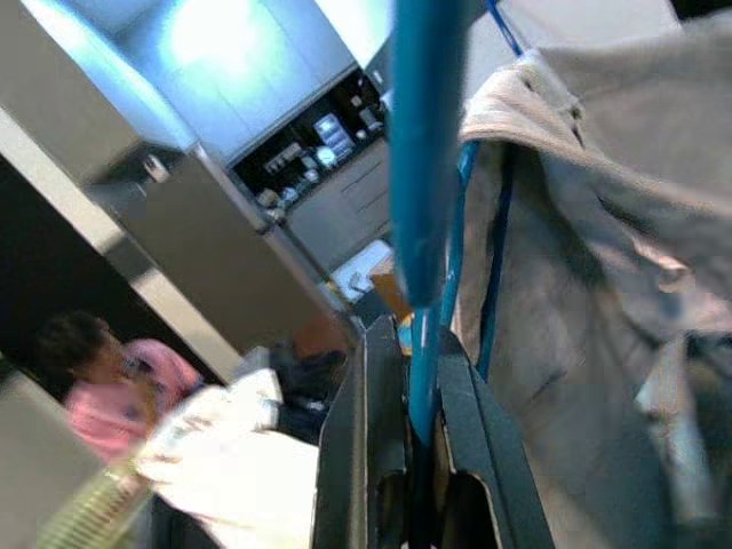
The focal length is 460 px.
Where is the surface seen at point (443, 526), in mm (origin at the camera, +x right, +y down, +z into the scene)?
(11, 38, 67)

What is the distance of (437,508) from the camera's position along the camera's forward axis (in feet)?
0.225

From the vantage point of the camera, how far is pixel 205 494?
0.568 meters

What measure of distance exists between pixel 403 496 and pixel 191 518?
0.611 meters

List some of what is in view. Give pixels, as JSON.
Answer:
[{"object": "person", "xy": [109, 371]}]

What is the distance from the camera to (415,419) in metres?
0.071

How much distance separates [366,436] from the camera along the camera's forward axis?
6.7cm

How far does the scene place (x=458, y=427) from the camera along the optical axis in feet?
0.226

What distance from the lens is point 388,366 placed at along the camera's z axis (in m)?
0.080

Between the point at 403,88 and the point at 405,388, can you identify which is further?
the point at 405,388

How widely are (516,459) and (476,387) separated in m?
0.013

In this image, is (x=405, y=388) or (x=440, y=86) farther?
(x=405, y=388)

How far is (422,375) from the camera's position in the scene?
0.069 meters

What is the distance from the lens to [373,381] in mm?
76

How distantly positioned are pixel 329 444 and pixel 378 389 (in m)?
0.012

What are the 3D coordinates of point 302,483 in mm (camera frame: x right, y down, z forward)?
(-77, 254, 540)

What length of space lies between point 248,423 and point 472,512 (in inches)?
24.71
